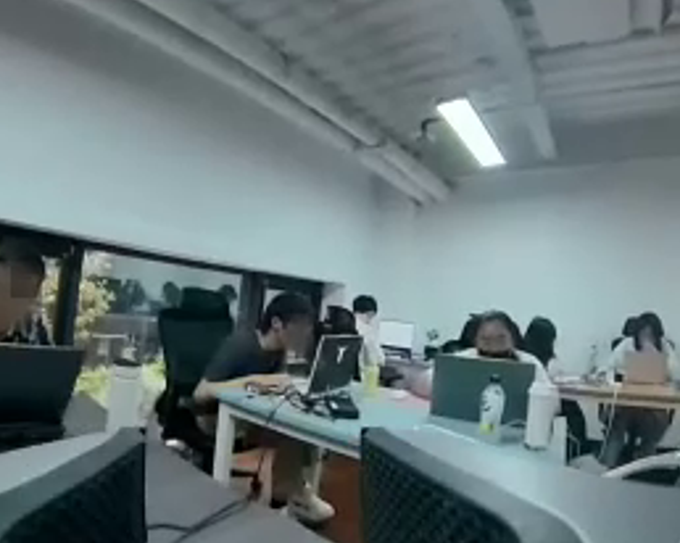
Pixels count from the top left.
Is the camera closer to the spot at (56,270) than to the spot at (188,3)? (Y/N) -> N.
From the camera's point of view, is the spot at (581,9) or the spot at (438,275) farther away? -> The spot at (438,275).
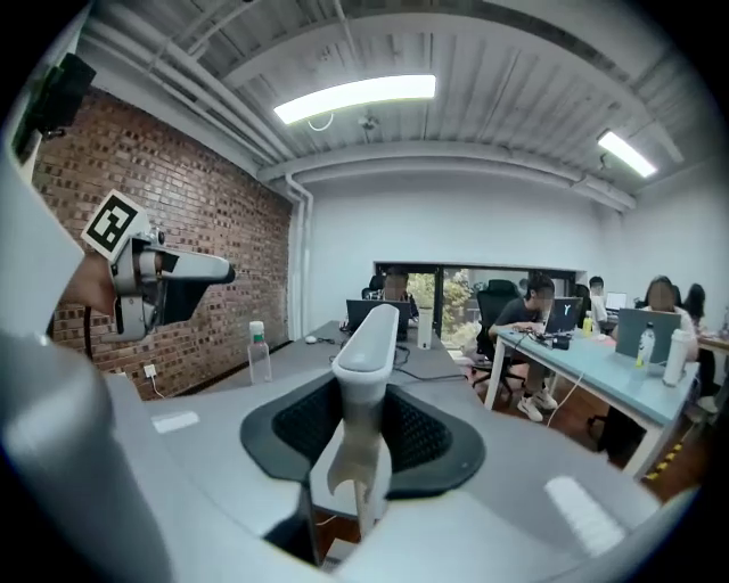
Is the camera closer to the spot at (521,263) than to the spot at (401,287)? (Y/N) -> N.
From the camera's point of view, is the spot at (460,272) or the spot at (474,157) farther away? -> The spot at (460,272).
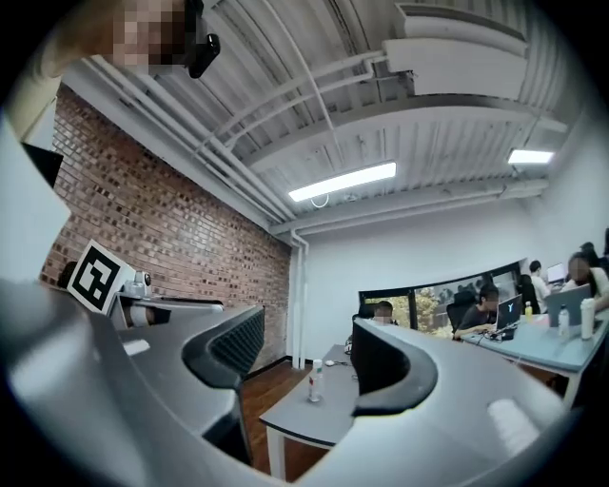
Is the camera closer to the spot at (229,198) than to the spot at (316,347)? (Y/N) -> Y.
